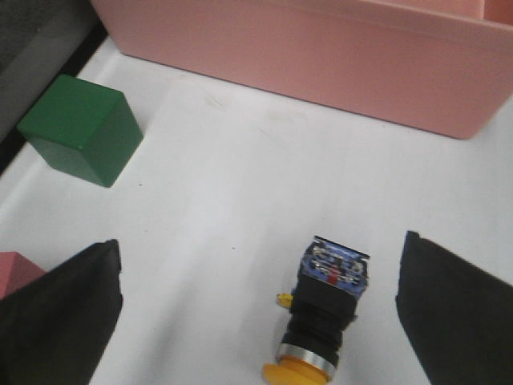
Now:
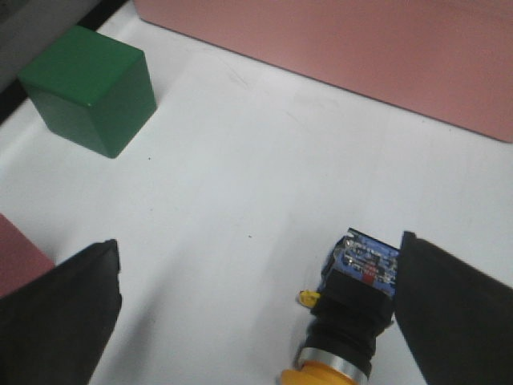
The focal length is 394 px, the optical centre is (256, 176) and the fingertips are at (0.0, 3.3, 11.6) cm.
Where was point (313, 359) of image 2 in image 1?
[288, 354]
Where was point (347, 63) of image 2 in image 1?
[310, 80]
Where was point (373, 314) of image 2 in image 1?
[338, 311]
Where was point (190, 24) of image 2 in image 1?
[167, 54]
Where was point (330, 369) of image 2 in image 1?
[302, 362]
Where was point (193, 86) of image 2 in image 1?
[174, 113]
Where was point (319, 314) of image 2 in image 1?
[294, 313]
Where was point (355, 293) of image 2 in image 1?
[321, 293]
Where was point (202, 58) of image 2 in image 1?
[180, 86]
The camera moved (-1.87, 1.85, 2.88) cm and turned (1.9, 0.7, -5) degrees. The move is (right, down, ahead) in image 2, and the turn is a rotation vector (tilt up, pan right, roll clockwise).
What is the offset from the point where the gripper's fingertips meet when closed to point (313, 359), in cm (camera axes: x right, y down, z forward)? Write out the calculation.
Match in image 1: (288, 354)
Lens distortion: small
Corrected for the turn = (288, 354) rotated by (-1.9, -0.7, 5) degrees = (267, 372)
Shift in x = 267 - 313 = -46 px
Pixels from centre = 267 - 256 = 11 px
Depth = (focal length * move right - pixels from centre * move ahead) / shift = (394 * (-1.87) - 11 * 2.88) / (-46) = (-736.78 - 31.68) / (-46) = -768.46 / (-46) = 16.7 cm
Right of the camera = (x - centre x) * depth / focal length = (313 - 256) * 16.7 / 394 = 2.4 cm
Down from the camera = (y - centre y) * depth / focal length = (359 - 176) * 16.7 / 394 = 7.8 cm
Offset = (right, down, depth) - fingertips = (2.4, 7.8, 16.7) - (0.0, 3.3, 11.6) = (2.4, 4.5, 5.1) cm
Would closing now pinch that exact spot? no
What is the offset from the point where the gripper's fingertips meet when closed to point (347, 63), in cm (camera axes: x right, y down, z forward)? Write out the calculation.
Match in image 1: (310, 80)
Lens distortion: small
Corrected for the turn = (310, 80) rotated by (-1.9, -0.7, 5) degrees = (312, 99)
Shift in y = 99 - 63 = 36 px
Pixels from centre = 99 - 176 = -77 px
Depth = (focal length * move down - pixels from centre * move ahead) / shift = (394 * 1.85 - (-77) * 2.88) / 36 = (728.9 - (-221.76)) / 36 = 950.66 / 36 = 26.4 cm
Right of the camera = (x - centre x) * depth / focal length = (347 - 256) * 26.4 / 394 = 6.1 cm
Down from the camera = (y - centre y) * depth / focal length = (63 - 176) * 26.4 / 394 = -7.6 cm
Offset = (right, down, depth) - fingertips = (6.1, -7.6, 26.4) - (0.0, 3.3, 11.6) = (6.1, -10.9, 14.8) cm
Would closing now pinch that exact spot? no
